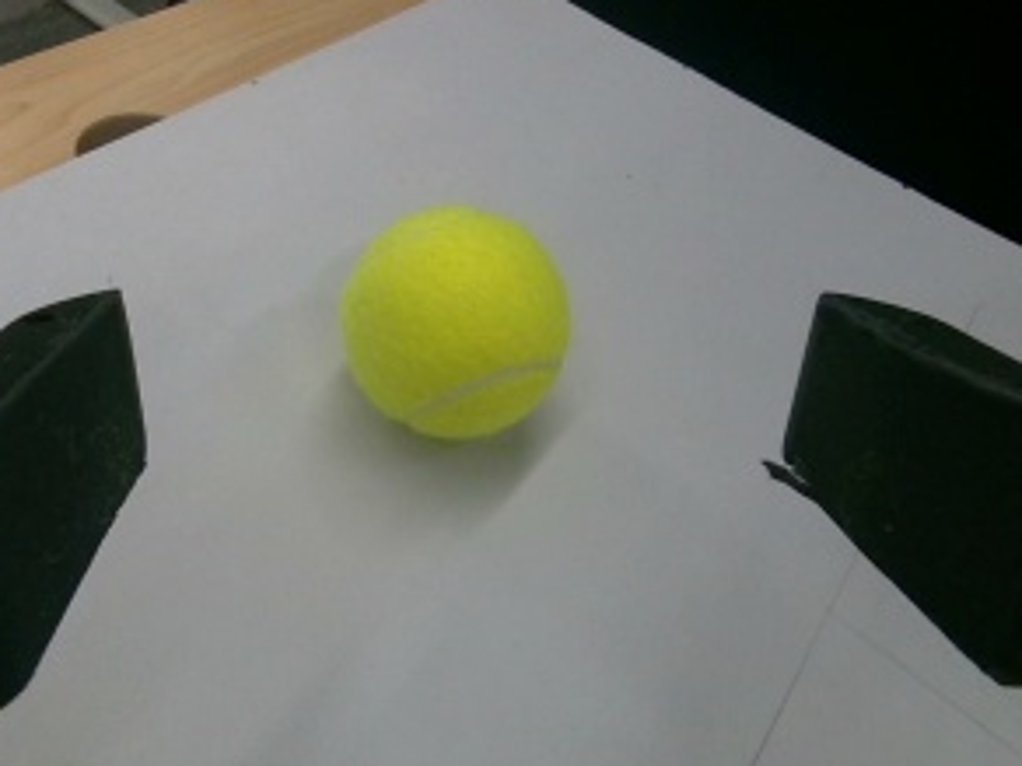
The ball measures 62 mm across.
